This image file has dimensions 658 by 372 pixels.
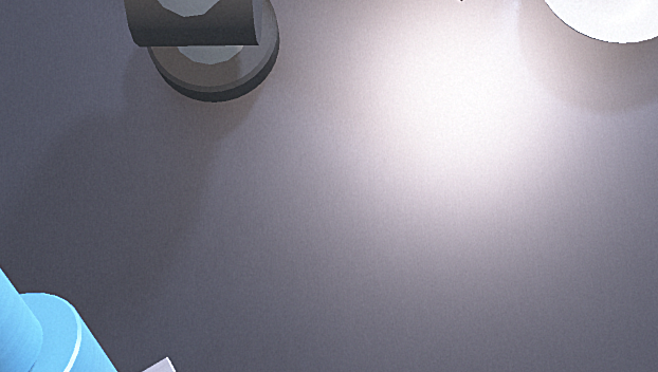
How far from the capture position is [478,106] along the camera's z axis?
0.831m

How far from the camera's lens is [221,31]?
2.363ft

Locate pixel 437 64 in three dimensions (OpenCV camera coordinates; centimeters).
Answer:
(10.0, -11.2, 84.2)

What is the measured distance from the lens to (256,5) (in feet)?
2.414

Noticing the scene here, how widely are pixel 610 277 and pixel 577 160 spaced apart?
0.359 ft

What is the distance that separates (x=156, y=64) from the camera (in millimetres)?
814

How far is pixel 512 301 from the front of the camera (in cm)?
78.8

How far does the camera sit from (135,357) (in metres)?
0.784

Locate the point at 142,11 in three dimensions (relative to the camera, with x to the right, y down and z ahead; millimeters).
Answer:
(-143, -134, 707)

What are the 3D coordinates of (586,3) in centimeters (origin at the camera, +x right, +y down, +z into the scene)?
(24.1, -17.1, 84.9)

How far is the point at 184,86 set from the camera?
2.651 feet

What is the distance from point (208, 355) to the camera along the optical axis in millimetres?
783

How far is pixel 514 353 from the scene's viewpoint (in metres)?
0.777
